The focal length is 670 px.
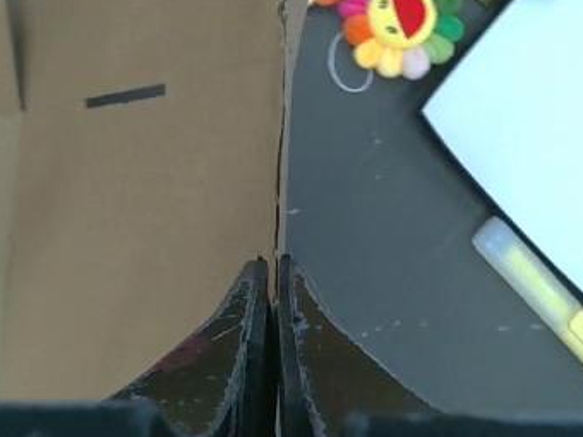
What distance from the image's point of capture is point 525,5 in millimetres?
407

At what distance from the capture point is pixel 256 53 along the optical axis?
17.7 cm

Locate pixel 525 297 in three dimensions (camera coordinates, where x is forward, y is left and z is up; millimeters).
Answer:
(399, -139, -47)

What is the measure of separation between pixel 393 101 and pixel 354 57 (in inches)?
1.38

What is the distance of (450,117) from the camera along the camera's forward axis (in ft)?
1.244

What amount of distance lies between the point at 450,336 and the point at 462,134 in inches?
4.58

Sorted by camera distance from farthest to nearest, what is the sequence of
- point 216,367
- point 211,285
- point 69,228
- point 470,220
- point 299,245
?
point 470,220 > point 299,245 > point 69,228 > point 211,285 > point 216,367

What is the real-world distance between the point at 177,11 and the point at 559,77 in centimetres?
28.8

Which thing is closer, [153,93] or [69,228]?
[153,93]

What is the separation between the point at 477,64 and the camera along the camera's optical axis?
1.283 feet

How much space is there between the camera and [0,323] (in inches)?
12.44

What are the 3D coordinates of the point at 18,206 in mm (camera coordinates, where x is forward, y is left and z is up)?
(309, 126, 6)

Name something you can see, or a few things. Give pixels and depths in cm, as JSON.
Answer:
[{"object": "yellow marker", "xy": [549, 295], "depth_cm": 39.5}]

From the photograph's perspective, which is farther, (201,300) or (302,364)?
(201,300)

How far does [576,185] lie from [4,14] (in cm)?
32.6

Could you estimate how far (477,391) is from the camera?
0.391 metres

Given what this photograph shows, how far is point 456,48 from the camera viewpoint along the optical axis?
0.404 meters

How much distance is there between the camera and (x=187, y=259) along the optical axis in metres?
0.201
